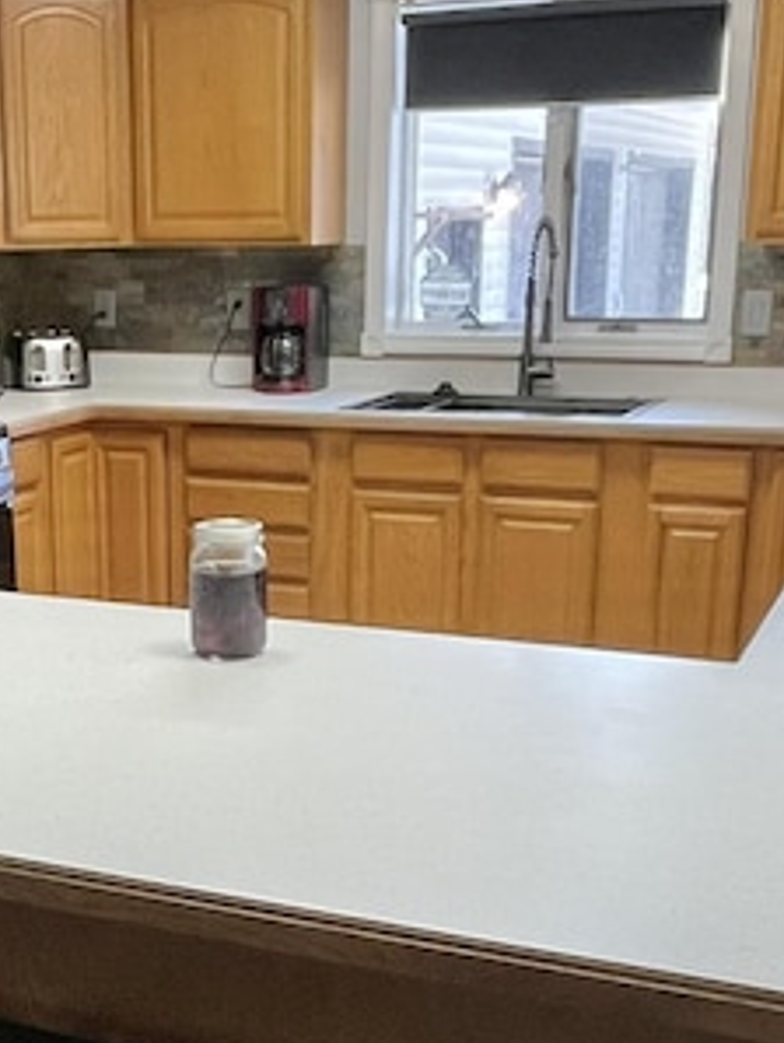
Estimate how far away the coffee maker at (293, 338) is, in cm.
486.3
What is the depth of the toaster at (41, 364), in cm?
505.3
